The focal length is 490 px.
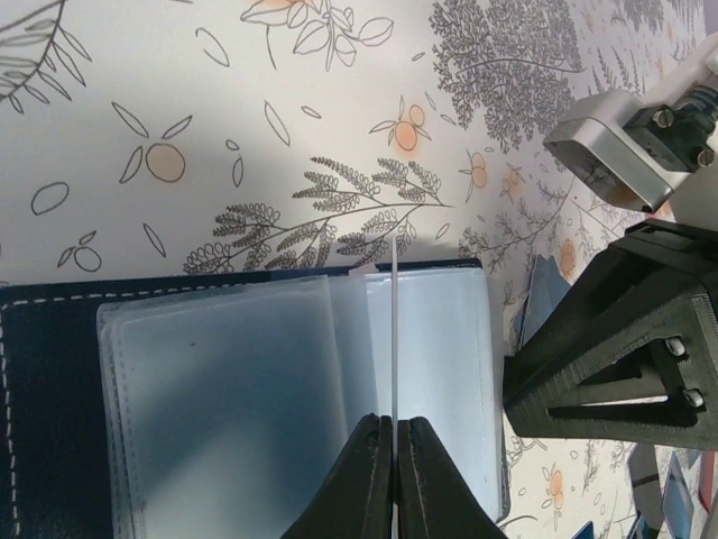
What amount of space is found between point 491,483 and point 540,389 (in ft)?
0.126

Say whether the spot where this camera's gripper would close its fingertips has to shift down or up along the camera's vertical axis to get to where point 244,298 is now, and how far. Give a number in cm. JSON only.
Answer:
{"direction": "up", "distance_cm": 2.8}

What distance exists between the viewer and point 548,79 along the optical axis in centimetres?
25.7

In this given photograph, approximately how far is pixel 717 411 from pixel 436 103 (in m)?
0.151

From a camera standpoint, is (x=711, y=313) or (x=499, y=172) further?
(x=499, y=172)

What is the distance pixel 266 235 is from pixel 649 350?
0.499ft

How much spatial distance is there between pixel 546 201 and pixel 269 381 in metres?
0.190

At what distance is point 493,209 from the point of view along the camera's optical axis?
213 millimetres

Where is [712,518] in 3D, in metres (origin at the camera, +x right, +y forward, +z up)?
(0.356, 0.463, -0.250)

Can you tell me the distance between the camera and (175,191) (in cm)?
11.8

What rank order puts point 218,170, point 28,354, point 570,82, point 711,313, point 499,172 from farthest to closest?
point 570,82 > point 499,172 > point 711,313 > point 218,170 > point 28,354

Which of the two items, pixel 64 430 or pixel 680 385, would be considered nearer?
pixel 64 430

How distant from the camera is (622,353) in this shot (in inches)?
6.54

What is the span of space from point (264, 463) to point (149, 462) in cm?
2.7

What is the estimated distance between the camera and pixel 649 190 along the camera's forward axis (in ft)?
0.529

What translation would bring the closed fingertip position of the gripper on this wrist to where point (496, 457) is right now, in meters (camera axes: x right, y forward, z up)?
(0.043, 0.079, -0.034)

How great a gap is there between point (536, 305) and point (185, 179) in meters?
0.177

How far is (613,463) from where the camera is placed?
29.6cm

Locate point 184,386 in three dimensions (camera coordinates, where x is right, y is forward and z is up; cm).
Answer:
(-3.5, 10.0, -2.4)

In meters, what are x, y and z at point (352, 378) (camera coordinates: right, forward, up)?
(-0.002, 0.135, -0.030)

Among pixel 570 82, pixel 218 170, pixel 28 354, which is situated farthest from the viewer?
pixel 570 82

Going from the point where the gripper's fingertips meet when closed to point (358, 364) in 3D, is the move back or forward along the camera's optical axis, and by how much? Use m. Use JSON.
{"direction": "forward", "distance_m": 0.042}

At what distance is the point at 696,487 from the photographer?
427 millimetres

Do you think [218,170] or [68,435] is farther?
[218,170]

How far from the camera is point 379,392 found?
14.0cm

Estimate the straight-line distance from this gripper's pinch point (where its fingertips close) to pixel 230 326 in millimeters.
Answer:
44

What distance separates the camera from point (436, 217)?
0.185 meters
